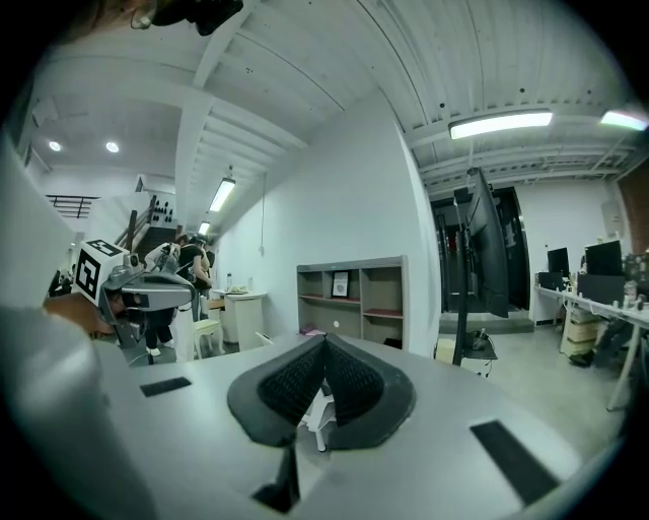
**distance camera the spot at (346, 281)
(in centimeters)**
About 110.3cm

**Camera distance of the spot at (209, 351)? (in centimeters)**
About 147.9cm

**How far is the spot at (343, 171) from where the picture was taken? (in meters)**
About 1.189m

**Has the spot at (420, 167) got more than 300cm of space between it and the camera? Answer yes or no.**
No

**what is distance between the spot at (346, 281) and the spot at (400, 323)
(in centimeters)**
About 46.0cm

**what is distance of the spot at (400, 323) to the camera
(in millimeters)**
About 849mm

